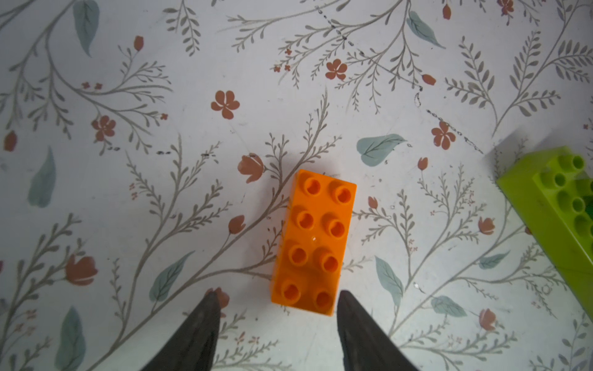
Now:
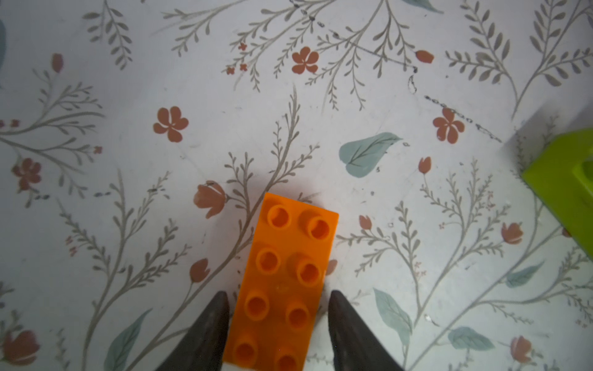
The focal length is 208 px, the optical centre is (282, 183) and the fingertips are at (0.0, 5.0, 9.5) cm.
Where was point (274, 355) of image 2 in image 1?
[312, 293]
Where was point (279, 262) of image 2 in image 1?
[314, 220]
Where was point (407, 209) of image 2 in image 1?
[406, 196]
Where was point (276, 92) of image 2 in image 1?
[311, 91]
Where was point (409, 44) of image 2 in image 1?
[417, 69]
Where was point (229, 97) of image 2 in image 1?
[273, 90]
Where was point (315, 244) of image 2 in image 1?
[341, 207]
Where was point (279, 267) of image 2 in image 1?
[315, 224]
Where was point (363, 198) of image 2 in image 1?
[373, 183]
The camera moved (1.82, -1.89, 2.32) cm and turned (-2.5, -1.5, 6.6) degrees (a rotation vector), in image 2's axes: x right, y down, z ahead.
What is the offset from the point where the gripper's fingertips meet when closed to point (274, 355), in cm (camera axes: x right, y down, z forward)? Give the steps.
Match in image 1: (312, 293)
Lens distortion: small
With the camera's turn undone = (312, 293) rotated by (2.5, 1.5, -6.6) degrees = (329, 278)
Disparity in y = 278 - 355 = -77 px
Pixels from centre = 278 - 183 = 95 px
Depth = (focal length * move down - pixels from centre * move ahead) / disparity = (208 * (-1.89) - 95 * 2.32) / (-77) = (-393.12 - 220.4) / (-77) = -613.52 / (-77) = 8.0 cm
Right of the camera ≈ -0.3 cm
Down from the camera ≈ 6.2 cm
From the fingertips = (right, down, depth) - fingertips = (-0.3, 6.2, 8.0) - (0.0, 5.0, 9.5) = (-0.3, 1.2, -1.5) cm
Is that point where the fingertips would close? yes
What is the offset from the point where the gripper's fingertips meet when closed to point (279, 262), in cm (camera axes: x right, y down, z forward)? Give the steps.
Match in image 1: (314, 220)
Lens distortion: small
With the camera's turn undone = (314, 220) rotated by (2.5, 1.5, -6.6) degrees = (323, 207)
Disparity in y = 207 - 262 = -55 px
Pixels from centre = 207 - 183 = 24 px
Depth = (focal length * move down - pixels from centre * move ahead) / disparity = (208 * (-1.89) - 24 * 2.32) / (-55) = (-393.12 - 55.68) / (-55) = -448.8 / (-55) = 8.2 cm
Right of the camera ≈ -0.1 cm
Down from the camera ≈ 2.9 cm
From the fingertips = (right, down, depth) - fingertips = (-0.1, 2.9, 8.2) - (0.0, 5.0, 9.5) = (-0.1, -2.1, -1.3) cm
Is that point where the fingertips would close? no
